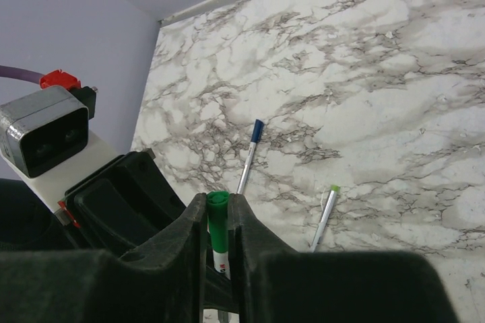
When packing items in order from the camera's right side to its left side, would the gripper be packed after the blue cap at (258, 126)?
Yes.
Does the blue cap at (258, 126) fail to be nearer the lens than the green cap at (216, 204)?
Yes.
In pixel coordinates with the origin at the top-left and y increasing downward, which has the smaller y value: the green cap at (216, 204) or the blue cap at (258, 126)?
The blue cap.
